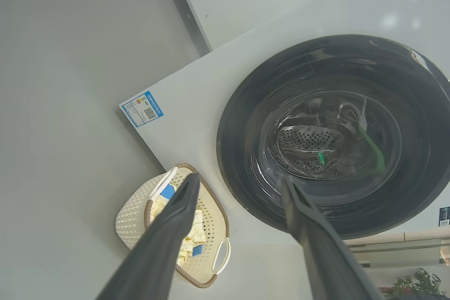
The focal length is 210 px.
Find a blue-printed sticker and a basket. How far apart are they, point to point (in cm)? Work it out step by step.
Blue-printed sticker: at (143, 110), depth ≈ 51.7 cm
Basket: at (198, 271), depth ≈ 54.3 cm
Offset across the image ≈ 43.1 cm
Depth offset = 54.3 - 51.7 = 2.6 cm
Straight-line distance = √(offset across the image² + depth offset²) = √(43.1² + 2.6²) = 43.2 cm
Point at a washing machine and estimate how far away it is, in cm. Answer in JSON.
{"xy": [351, 100], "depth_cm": 41.1}
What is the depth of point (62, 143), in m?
0.422
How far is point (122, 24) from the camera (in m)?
0.643
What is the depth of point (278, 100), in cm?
42.0
